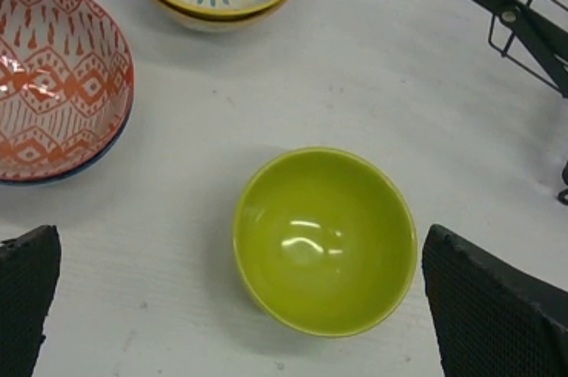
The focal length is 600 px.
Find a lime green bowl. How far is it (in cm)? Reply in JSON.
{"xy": [324, 229], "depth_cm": 39.1}
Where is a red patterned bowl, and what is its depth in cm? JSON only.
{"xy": [20, 75], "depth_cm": 37.0}
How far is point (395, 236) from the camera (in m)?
0.372
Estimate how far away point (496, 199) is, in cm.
45.2
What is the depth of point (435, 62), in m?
0.479
